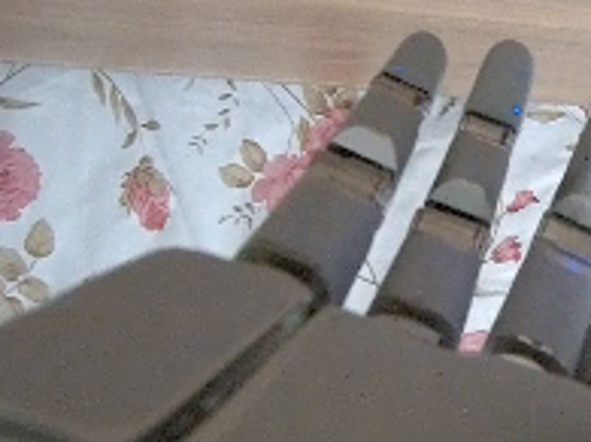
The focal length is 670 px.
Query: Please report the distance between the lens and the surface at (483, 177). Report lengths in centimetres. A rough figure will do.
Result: Close to 15 centimeters.
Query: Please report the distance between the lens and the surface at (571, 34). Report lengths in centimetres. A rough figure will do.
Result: Close to 33 centimeters.
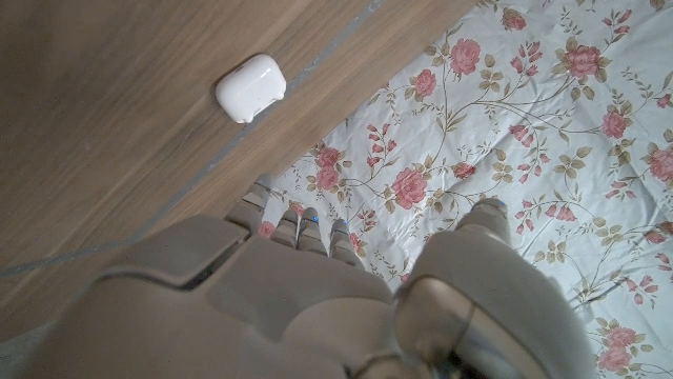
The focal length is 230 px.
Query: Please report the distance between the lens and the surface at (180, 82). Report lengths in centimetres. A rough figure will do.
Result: Close to 17 centimeters.
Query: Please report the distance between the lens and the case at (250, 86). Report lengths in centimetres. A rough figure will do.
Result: Close to 20 centimeters.
